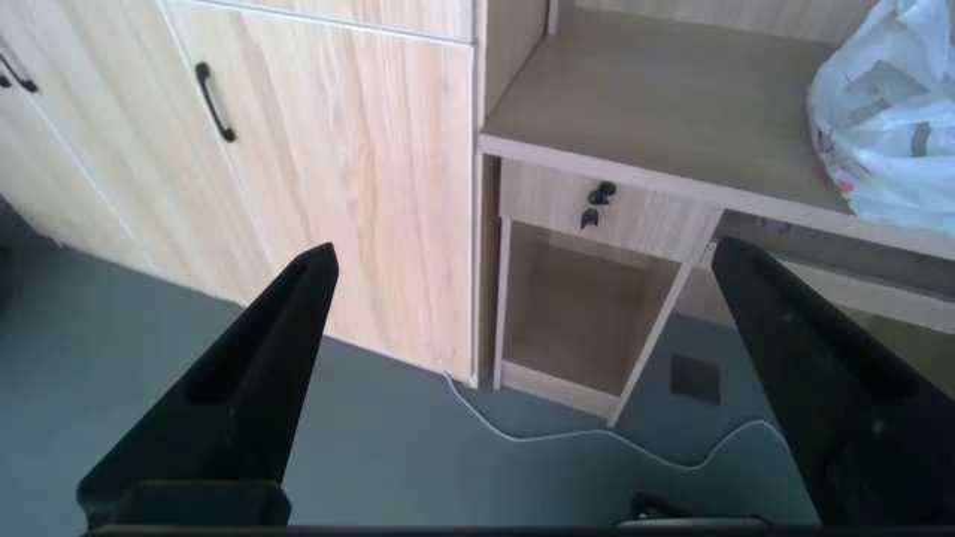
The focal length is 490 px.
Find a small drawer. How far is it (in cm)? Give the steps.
Pixel: (658, 224)
Edge pixels: (502, 186), (709, 236)
Apparent size = sqrt((709 - 502)^2 + (236 - 186)^2) = 213 px
Physical size ≈ 26.3 cm
Distance from the camera = focal length * physical size / apparent size = 490 * 26.3 / 213 = 60.5 cm
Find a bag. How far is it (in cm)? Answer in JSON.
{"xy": [893, 84], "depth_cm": 55.1}
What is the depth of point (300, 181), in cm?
74.1
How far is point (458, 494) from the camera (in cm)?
91.4
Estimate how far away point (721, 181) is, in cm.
54.0
